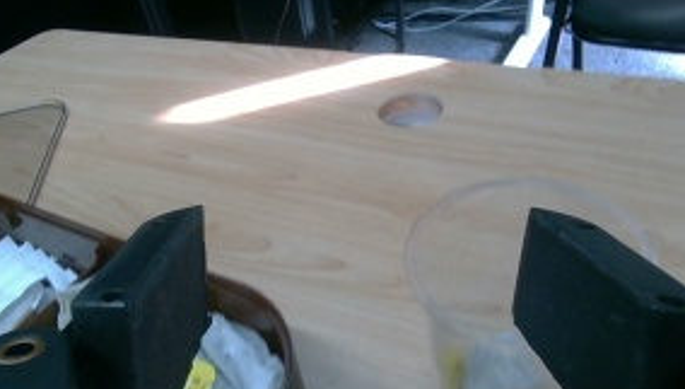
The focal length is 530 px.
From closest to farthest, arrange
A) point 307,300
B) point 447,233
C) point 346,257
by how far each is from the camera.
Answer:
point 447,233 → point 307,300 → point 346,257

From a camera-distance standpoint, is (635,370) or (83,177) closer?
(635,370)

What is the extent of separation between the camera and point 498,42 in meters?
1.89

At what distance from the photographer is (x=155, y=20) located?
154.0 cm

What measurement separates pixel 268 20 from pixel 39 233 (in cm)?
152.8

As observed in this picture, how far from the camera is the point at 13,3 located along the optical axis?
47.71 inches

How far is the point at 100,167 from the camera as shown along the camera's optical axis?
1.327ft

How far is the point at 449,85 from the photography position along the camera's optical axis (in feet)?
1.42

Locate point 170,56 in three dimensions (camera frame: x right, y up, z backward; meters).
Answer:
(-0.186, 0.148, -0.561)

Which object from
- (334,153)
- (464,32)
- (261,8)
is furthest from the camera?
(464,32)

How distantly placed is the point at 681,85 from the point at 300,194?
0.926 feet

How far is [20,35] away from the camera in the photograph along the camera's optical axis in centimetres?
124.0

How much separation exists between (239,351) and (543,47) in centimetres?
176.5

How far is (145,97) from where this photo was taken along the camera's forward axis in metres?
0.49

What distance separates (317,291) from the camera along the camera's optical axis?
0.28 metres

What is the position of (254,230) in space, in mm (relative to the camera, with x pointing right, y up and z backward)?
(-55, -23, -324)

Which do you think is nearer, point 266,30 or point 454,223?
point 454,223

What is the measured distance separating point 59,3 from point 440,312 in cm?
150.0

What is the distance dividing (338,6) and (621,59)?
0.89m

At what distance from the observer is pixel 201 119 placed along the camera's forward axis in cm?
44.4

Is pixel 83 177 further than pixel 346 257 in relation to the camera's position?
Yes

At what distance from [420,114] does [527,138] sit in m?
0.08

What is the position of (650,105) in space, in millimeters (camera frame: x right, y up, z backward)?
(210, 61, -375)
